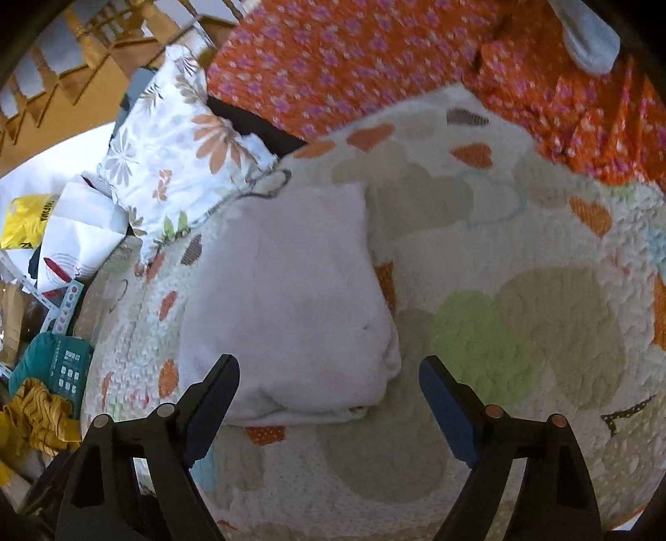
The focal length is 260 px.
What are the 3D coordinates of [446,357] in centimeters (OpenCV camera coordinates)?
(8.3, 5.0, 16.3)

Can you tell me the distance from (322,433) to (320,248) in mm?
151

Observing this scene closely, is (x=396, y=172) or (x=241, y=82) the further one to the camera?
(x=241, y=82)

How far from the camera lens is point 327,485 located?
14.2cm

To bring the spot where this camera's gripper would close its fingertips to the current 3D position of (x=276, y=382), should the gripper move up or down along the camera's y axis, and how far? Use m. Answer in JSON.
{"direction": "down", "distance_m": 0.030}

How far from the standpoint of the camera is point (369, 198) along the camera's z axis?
29.3 centimetres

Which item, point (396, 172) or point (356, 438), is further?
point (396, 172)

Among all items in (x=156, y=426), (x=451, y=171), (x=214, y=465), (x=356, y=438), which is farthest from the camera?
(x=451, y=171)

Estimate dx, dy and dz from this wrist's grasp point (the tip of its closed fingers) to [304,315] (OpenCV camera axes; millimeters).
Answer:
(-19, -15, 56)

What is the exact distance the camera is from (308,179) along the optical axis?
37.5 centimetres

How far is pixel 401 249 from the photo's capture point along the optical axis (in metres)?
0.236

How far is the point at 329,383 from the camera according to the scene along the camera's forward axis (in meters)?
0.155

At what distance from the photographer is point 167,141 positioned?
1.285 ft

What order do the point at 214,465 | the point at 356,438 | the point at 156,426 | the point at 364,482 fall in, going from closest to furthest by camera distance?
the point at 156,426 → the point at 364,482 → the point at 356,438 → the point at 214,465

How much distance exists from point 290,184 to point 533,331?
385 millimetres

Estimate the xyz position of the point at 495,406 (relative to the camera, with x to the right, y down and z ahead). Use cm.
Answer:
(5.6, 4.0, 6.6)

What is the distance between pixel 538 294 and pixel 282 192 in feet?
1.214

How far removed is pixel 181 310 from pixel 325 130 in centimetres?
46.5

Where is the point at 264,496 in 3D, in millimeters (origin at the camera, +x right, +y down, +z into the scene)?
(-53, 171, 151)

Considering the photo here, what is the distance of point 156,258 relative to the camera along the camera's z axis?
1.725 feet

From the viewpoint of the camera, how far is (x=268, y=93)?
40.9 centimetres

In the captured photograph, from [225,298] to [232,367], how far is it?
133 mm

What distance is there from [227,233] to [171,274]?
0.257 meters

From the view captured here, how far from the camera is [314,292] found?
193mm

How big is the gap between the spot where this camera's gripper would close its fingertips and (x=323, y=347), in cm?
3.9

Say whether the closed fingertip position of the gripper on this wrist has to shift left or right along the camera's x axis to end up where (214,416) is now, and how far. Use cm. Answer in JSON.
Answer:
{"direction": "left", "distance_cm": 4.3}
